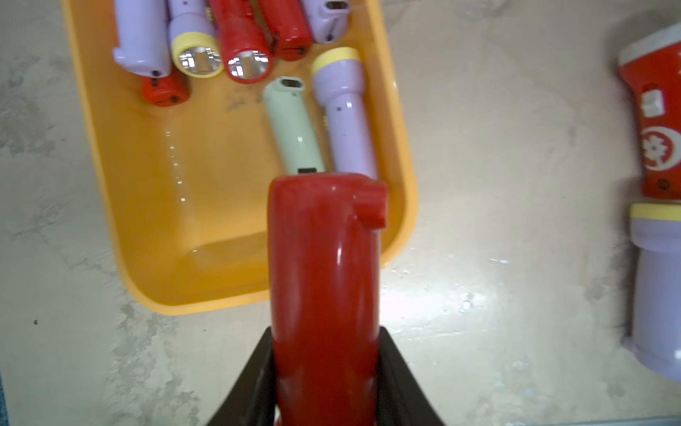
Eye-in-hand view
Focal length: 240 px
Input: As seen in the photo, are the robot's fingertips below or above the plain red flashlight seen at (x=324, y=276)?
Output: Below.
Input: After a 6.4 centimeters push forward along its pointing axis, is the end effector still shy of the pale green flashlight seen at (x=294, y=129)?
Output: Yes.
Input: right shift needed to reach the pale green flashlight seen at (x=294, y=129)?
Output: No.
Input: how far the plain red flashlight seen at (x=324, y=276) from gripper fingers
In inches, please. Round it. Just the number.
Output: 2
